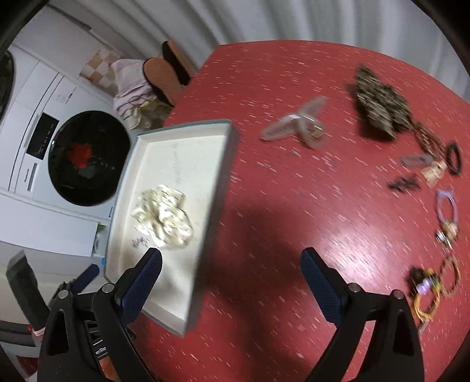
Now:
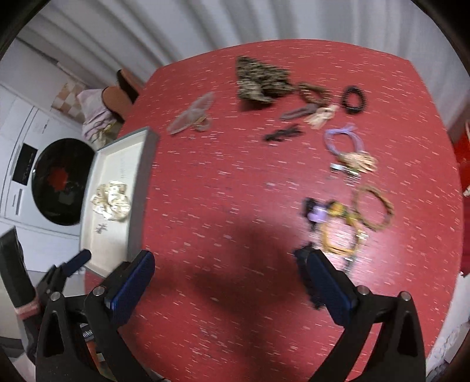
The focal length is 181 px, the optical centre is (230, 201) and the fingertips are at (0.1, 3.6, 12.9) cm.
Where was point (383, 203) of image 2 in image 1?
[455, 273]
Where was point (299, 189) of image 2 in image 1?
[410, 254]
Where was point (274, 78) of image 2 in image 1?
[404, 112]
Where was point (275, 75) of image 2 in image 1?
[404, 109]
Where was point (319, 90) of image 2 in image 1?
[435, 140]
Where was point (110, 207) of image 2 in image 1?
[162, 228]
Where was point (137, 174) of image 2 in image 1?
[215, 189]
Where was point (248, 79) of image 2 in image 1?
[375, 100]
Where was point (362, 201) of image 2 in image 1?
[445, 270]
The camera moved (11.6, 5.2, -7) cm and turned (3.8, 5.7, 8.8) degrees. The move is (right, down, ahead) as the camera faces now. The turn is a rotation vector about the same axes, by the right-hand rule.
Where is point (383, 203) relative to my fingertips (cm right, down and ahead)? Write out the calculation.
Match in image 1: (455, 273)
Lens distortion: too large to triangulate
Estimated depth ≈ 16.1 cm
Right of the camera ≈ 18.6 cm
Down from the camera ≈ 0.3 cm
Offset = (right, down, depth) - fingertips = (18.6, 0.3, 16.1) - (0.1, 3.6, 12.9) = (18.5, -3.3, 3.2) cm
Between the fingers? no
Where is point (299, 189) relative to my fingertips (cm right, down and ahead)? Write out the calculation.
Match in image 1: (410, 254)
Lens distortion: too large to triangulate
Estimated depth ≈ 20.6 cm
Right of the camera ≈ 8.3 cm
Down from the camera ≈ -1.4 cm
Offset = (right, down, depth) - fingertips = (8.3, -1.4, 20.6) - (0.1, 3.6, 12.9) = (8.2, -5.0, 7.7) cm
Between the fingers? no
